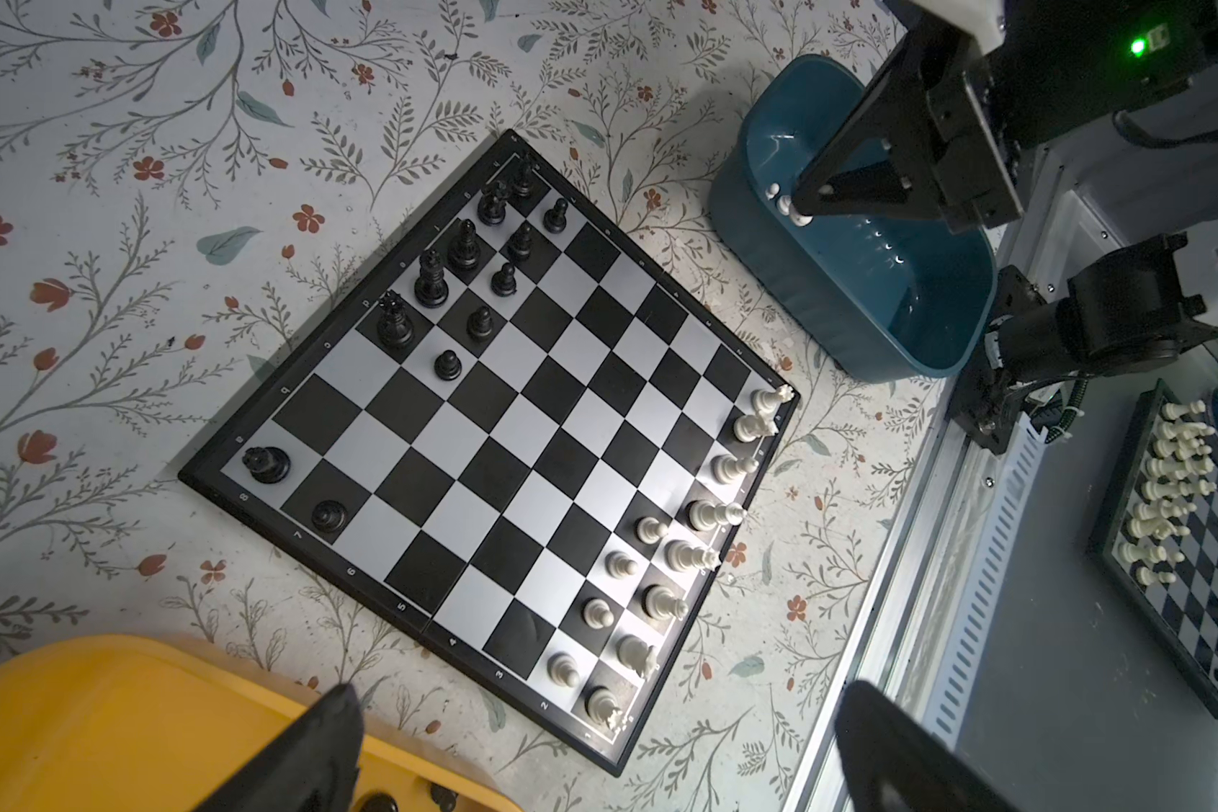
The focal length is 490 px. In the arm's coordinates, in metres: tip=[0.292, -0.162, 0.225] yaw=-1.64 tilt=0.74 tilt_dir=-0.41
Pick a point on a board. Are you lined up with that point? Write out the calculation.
Board: at (495, 475)
Going straight down, the gripper lands at: (492, 605)
Gap right in the picture ~ -0.002 m
Gap up in the picture ~ 0.069 m
Picture right, in the arm's axes = (cos(yaw), sin(yaw)) = (cos(-1.64), sin(-1.64)) = (-0.069, -0.998)
Picture up, in the arm's axes = (-sin(yaw), cos(yaw)) = (0.998, -0.069)
Move = gap right * picture right + gap up * picture up = -0.002 * (-0.069, -0.998) + 0.069 * (0.998, -0.069) = (0.069, -0.003) m
Target = tip + move = (0.292, -0.162) + (0.069, -0.003) = (0.361, -0.165) m
Distance to move = sqrt(0.069**2 + (-0.003)**2) = 0.069 m
Lined up (within 0.02 m)? 0.069 >= 0.02, so no
